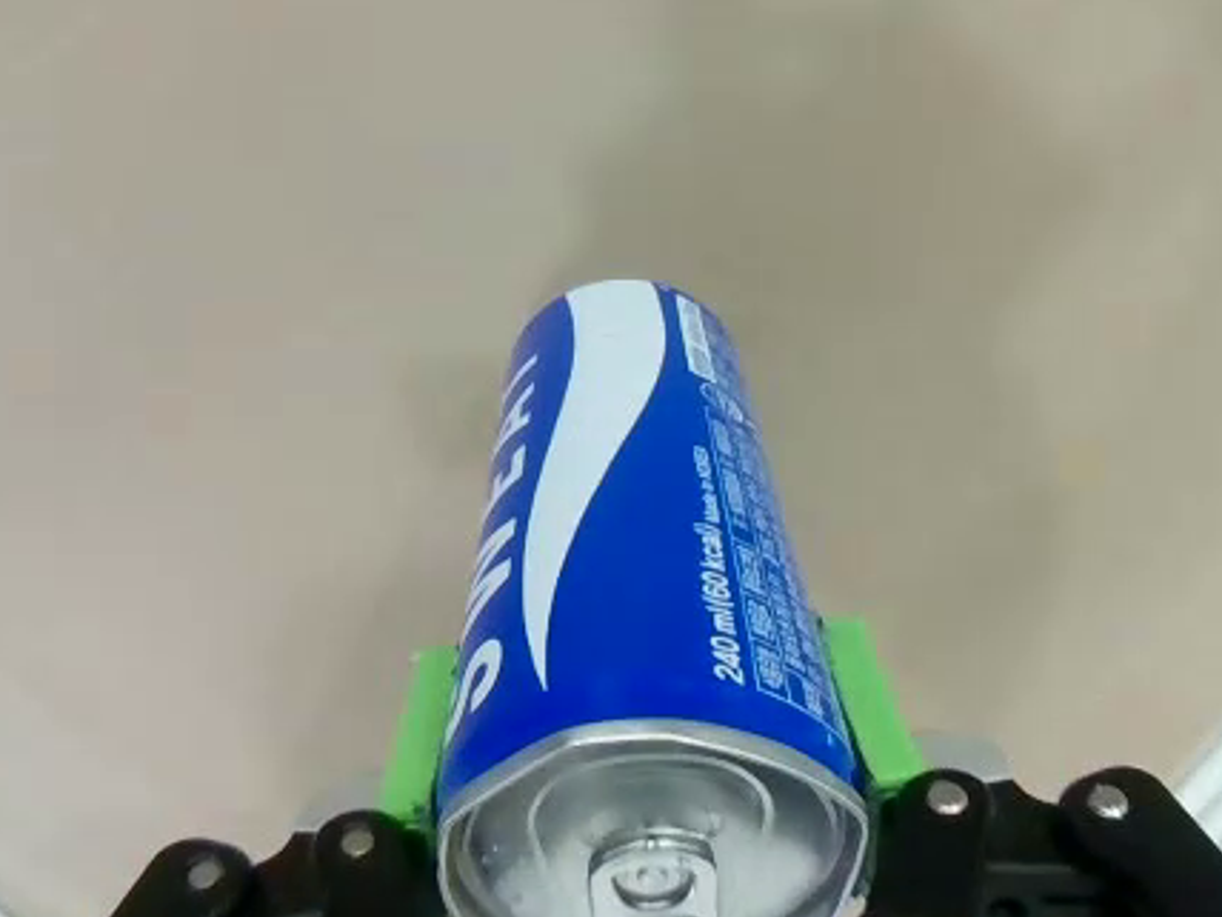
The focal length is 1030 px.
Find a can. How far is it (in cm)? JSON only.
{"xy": [649, 804], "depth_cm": 11.1}
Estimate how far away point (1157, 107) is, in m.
0.23
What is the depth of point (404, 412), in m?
0.26
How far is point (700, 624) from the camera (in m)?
0.12
